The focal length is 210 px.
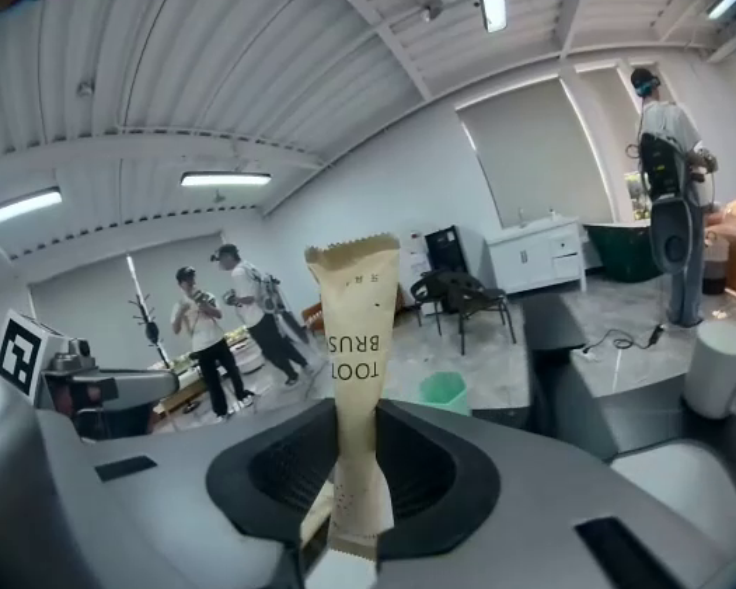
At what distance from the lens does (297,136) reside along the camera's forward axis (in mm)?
2323

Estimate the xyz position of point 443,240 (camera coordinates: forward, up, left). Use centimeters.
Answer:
(238.7, 63.6, -89.4)

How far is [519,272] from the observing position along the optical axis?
2.029m

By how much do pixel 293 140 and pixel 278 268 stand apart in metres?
2.549

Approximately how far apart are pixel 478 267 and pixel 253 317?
9.039 feet

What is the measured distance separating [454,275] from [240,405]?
266.5 centimetres

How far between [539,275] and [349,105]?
9.595ft

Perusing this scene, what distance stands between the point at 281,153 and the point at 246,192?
1.281 meters

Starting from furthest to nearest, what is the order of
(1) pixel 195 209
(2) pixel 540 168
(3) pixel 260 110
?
(1) pixel 195 209
(2) pixel 540 168
(3) pixel 260 110

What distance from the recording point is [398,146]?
259.6 centimetres

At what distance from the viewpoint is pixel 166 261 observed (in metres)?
2.630

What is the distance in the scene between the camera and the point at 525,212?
7.262 feet

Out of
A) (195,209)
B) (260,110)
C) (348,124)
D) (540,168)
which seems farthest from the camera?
(195,209)

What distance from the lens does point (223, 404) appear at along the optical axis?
1827 mm

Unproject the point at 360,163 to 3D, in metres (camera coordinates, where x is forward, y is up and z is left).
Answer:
(2.902, 1.982, 0.098)

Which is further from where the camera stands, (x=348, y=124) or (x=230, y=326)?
(x=230, y=326)

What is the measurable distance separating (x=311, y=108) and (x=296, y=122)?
26.4cm

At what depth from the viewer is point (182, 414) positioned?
2.096m

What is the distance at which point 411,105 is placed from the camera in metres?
2.159

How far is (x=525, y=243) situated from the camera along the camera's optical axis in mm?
1911

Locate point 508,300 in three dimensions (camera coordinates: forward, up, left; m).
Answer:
(2.293, -0.077, -1.685)

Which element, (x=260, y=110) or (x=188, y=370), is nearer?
(x=260, y=110)

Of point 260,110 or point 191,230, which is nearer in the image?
point 260,110
